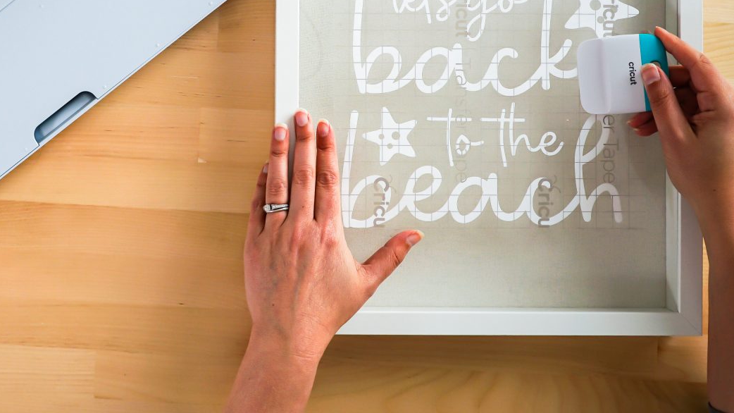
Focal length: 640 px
### For this image, determine the depth of the glass panel. A rough figure will do.
Estimated at 49 centimetres.

### For this image, determine the depth of the white vinyl star at (599,6). A rough figure will do.
Estimated at 49 centimetres.

### For this image, determine the depth of the white vinyl decal at (486,120). A rough figure will do.
Estimated at 49 centimetres.

